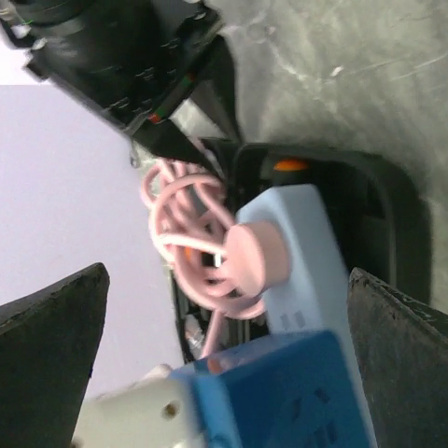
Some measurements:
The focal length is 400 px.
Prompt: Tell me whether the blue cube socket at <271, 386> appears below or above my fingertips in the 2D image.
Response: below

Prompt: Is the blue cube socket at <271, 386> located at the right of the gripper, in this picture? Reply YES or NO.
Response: YES

